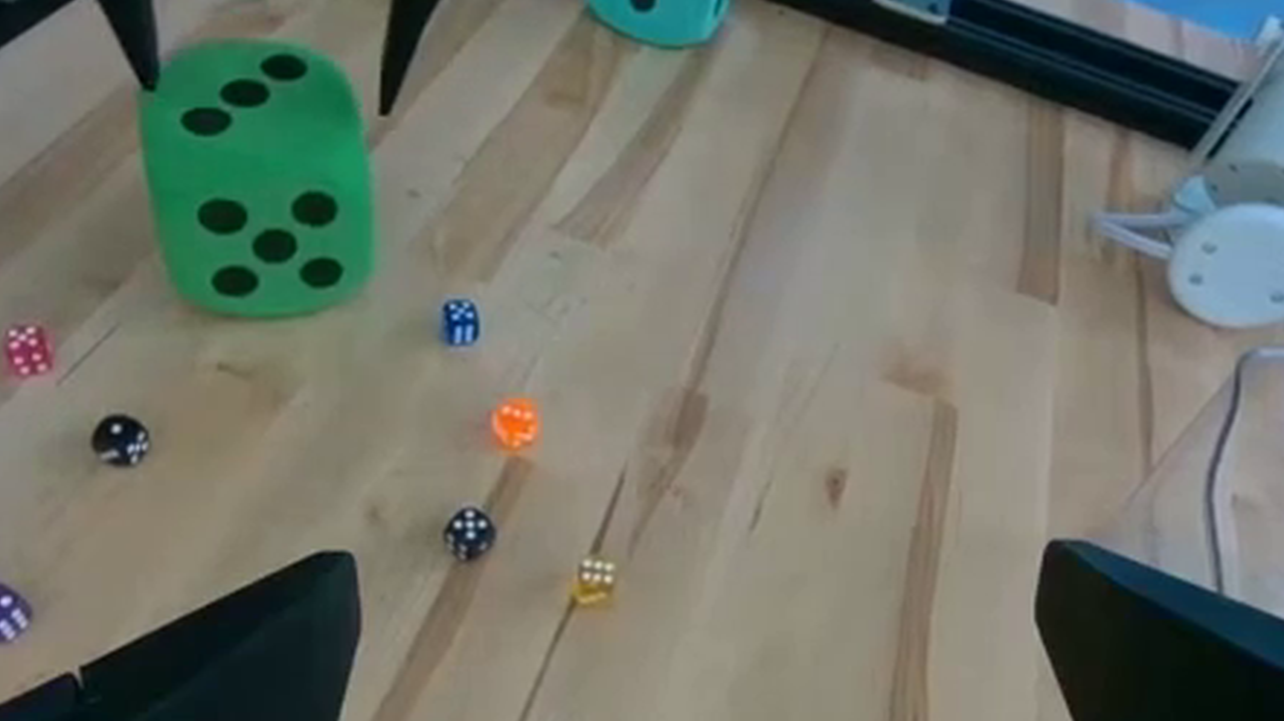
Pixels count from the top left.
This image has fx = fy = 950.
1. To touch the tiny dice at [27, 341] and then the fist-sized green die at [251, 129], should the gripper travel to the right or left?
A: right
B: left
A
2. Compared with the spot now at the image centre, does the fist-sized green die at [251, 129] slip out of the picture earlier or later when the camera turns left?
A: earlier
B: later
B
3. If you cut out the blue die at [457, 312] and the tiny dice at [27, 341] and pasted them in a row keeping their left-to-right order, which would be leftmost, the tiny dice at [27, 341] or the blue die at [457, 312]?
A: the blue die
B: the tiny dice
B
